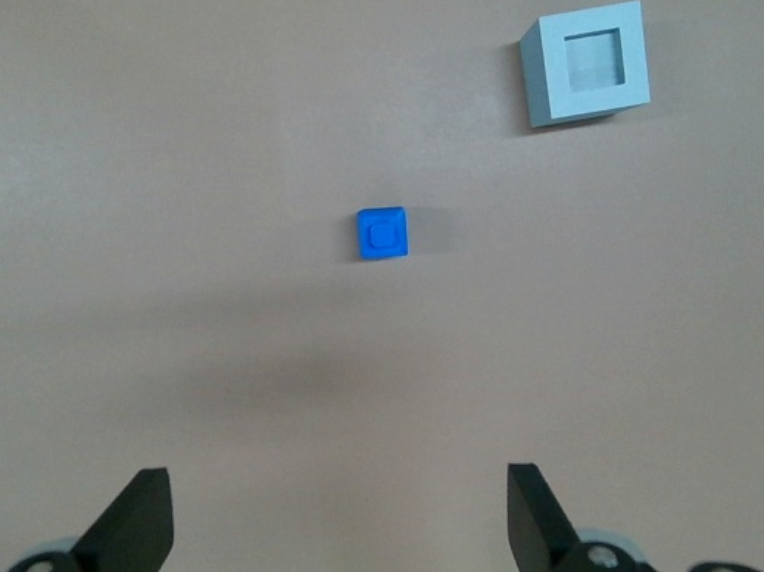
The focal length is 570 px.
pixel of the blue block = column 383, row 231
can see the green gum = No.
